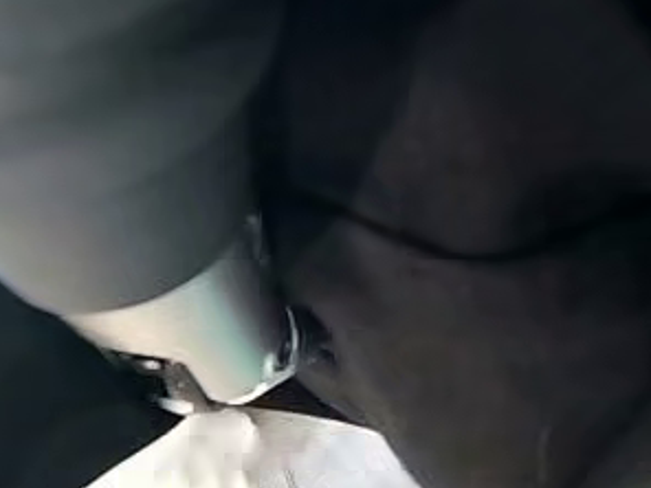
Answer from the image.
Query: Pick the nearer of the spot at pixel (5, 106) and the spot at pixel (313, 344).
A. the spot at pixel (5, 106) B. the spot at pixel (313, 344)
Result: A
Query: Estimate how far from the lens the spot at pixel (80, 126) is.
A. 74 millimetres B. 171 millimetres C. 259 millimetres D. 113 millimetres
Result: A
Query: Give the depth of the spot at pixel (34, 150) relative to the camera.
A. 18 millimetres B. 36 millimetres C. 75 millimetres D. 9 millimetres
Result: C
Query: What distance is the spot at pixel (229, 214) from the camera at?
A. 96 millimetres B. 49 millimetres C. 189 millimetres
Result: A
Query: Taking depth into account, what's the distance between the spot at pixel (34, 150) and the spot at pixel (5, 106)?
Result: 6 millimetres
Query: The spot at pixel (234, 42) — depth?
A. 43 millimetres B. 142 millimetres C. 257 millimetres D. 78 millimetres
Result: D
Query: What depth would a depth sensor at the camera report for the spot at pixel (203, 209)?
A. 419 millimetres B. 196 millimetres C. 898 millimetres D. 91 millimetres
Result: D
